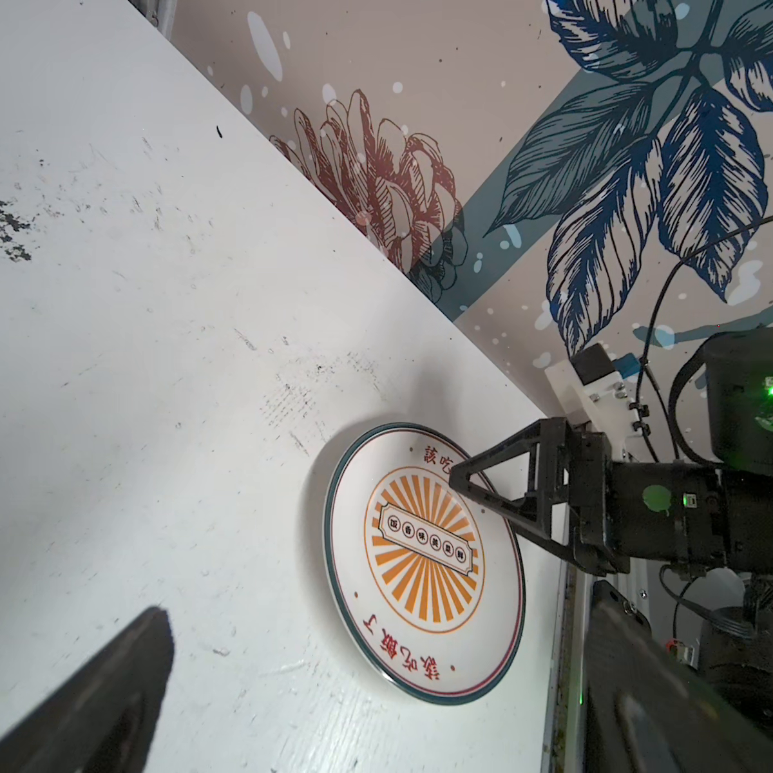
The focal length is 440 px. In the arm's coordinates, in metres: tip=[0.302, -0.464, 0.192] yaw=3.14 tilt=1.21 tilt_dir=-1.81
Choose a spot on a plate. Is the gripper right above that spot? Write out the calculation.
Plate: pixel (420, 554)
Where the gripper would land: (181, 700)
Gap right in the image ≈ 0.145 m
Gap up in the image ≈ 0.087 m
Image right, in the arm's axes = (cos(yaw), sin(yaw)) = (cos(3.14), sin(3.14)) = (-1.000, 0.002)
Image up, in the arm's axes = (-sin(yaw), cos(yaw)) = (-0.002, -1.000)
Move = gap right · image right + gap up · image up = 0.145 · (-1.000, 0.002) + 0.087 · (-0.002, -1.000) = (-0.145, -0.087) m
New position = tip + move = (0.302, -0.464) + (-0.145, -0.087) = (0.157, -0.551) m
Length of the move = √((-0.145)² + (-0.087)²) = 0.169 m
Lined up (within 0.02 m)? 0.169 ≥ 0.02, so no
